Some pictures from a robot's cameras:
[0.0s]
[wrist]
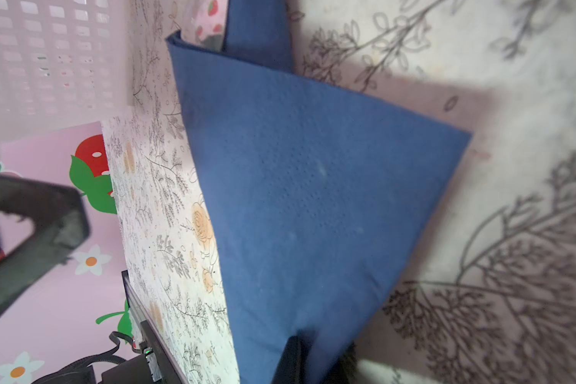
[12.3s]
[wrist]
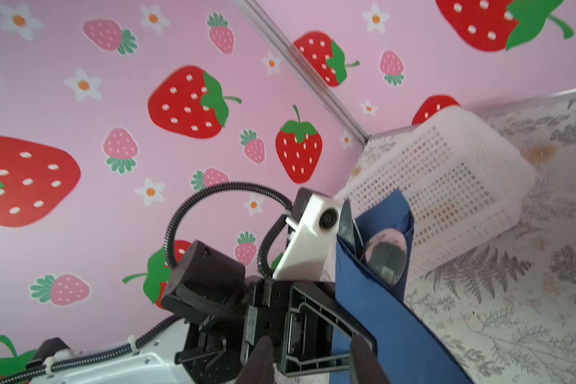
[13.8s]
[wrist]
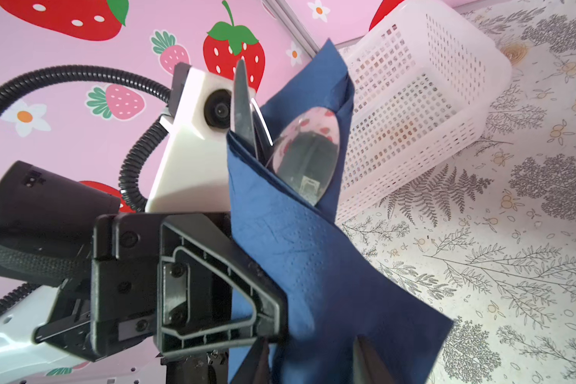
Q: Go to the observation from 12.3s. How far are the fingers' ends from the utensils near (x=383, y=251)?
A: approximately 9.9cm
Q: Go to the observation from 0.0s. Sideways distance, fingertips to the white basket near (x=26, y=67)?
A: 20.2cm left
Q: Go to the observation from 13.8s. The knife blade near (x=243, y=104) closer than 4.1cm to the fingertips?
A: nope
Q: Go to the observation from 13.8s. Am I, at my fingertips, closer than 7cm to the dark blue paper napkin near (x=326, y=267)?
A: yep
